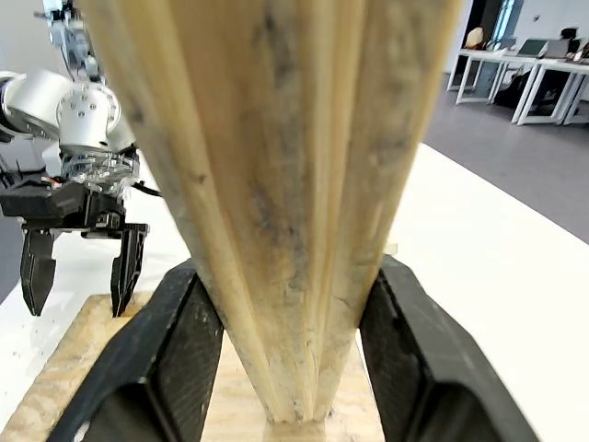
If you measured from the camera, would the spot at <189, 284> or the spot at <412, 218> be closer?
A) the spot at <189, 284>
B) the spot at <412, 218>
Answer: A) the spot at <189, 284>
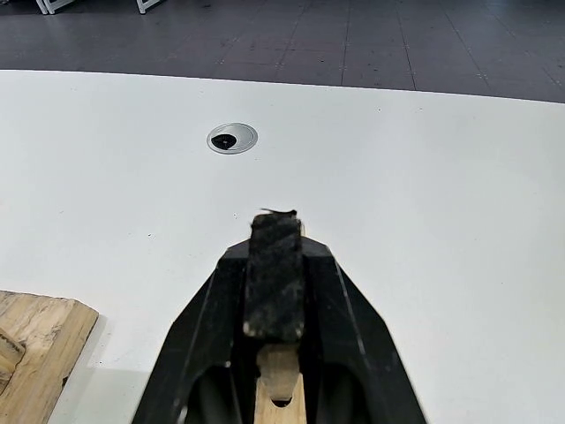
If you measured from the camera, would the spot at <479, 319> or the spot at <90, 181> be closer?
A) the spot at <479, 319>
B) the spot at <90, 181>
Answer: A) the spot at <479, 319>
